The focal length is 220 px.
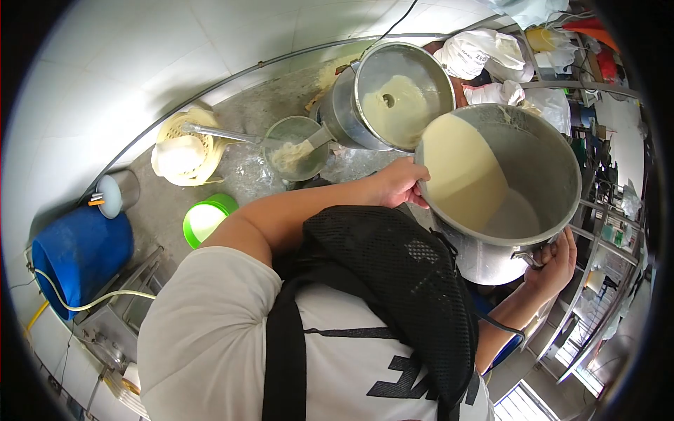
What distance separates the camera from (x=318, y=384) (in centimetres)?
11.1

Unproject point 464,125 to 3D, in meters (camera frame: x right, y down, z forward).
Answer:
(0.337, -0.228, 0.442)

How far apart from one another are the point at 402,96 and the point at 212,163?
0.754 meters

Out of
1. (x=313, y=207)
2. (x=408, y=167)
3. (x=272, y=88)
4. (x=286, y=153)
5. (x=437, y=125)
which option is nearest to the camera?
(x=313, y=207)

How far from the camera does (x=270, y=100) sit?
1.130m

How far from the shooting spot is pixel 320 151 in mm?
960

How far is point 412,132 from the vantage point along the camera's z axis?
55.8 cm

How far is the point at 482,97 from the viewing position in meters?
1.104

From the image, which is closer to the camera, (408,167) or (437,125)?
(408,167)

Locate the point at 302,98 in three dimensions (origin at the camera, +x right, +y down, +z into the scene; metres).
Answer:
(-0.180, -0.703, 1.164)

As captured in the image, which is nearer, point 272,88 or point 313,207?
point 313,207

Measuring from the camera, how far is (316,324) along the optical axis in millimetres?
146

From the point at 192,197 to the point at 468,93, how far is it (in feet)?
6.798

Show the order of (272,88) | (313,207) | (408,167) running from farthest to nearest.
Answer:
(272,88), (408,167), (313,207)

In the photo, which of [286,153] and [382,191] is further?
[286,153]

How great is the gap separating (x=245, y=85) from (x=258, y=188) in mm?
654

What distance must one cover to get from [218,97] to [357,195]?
1181mm

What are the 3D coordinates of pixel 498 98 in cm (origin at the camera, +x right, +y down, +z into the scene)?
(115.6, -81.2, 100.1)

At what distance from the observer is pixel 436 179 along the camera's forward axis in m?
0.461

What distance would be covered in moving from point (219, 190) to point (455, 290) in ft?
4.532

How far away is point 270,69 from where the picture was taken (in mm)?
989

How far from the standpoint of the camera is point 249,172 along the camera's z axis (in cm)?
123.7

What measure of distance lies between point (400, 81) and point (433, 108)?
0.431 feet
